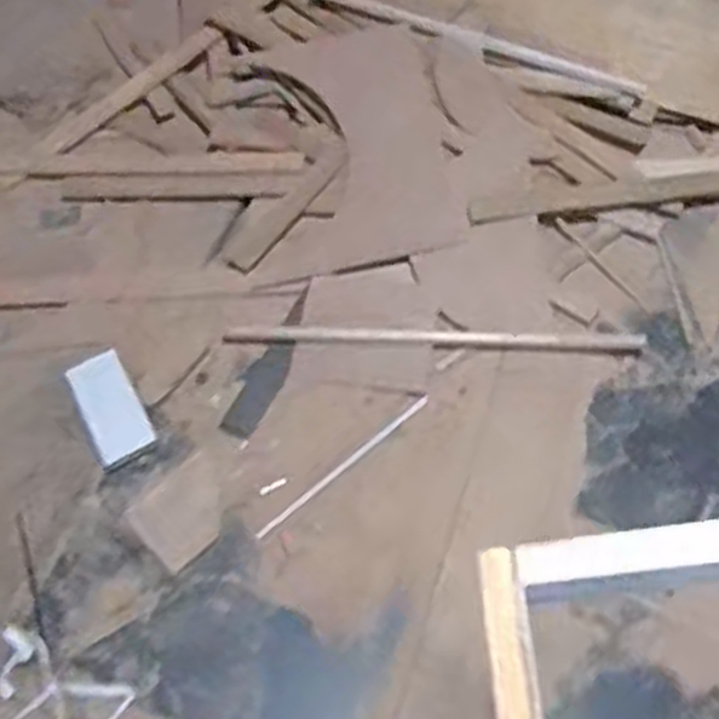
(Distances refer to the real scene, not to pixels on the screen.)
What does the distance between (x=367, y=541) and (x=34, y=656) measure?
0.503 m

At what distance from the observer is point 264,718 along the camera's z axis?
56.95 inches

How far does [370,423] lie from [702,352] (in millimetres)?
622

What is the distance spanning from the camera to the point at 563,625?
1.459 meters

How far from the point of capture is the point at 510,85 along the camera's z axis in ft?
6.357

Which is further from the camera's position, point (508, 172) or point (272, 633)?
point (508, 172)

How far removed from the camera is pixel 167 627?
59.65 inches

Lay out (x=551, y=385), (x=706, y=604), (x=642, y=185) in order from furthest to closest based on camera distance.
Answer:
(x=642, y=185) → (x=551, y=385) → (x=706, y=604)

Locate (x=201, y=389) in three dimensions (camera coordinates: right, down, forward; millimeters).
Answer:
(-272, 48, 1727)

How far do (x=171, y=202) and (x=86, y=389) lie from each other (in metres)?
0.415

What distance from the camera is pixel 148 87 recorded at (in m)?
2.079

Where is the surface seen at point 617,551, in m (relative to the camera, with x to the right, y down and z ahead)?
(0.123, 0.091, 0.458)

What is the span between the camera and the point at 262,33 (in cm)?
206.7

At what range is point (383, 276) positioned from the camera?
5.890 feet

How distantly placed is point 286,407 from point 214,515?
0.704 feet

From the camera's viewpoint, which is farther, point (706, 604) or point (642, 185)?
point (642, 185)

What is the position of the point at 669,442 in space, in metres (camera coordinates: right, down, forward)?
(0.539, 0.144, 1.649)

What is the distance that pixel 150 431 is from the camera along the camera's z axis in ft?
5.550

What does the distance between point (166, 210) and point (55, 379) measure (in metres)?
0.397

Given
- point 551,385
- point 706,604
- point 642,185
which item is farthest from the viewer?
point 642,185

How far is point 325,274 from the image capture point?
70.70 inches

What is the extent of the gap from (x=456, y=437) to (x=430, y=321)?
0.231 m

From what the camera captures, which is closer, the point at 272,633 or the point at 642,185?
the point at 272,633
